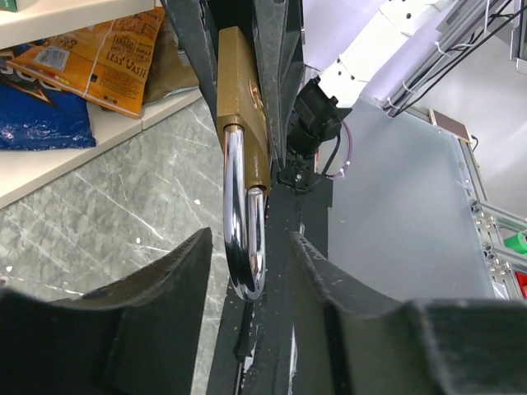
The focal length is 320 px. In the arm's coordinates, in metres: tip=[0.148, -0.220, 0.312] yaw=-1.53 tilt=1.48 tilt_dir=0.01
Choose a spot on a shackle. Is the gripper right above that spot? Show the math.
Shackle: pixel (244, 206)
Spot straight below the gripper: (249, 237)
Offset right in the picture ≈ -0.011 m
Offset up in the picture ≈ -0.005 m (measured in the arm's xy plane; from this camera angle, the point appears above the landing spot)
Picture right, in the arm's axes = (cos(yaw), sin(yaw)) = (cos(-1.53), sin(-1.53)) = (0.041, -0.999)
Picture up, in the arm's axes = (-sin(yaw), cos(yaw)) = (0.999, 0.041)
Move = offset right × picture right + offset up × picture up = -0.011 × (0.041, -0.999) + (-0.005) × (0.999, 0.041) = (-0.005, 0.011) m
Target = tip + move = (0.148, -0.220) + (-0.005, 0.011) = (0.143, -0.209) m
Length of the move = √((-0.005)² + 0.011²) = 0.012 m
Lined up (within 0.02 m)? 0.012 < 0.02, so yes
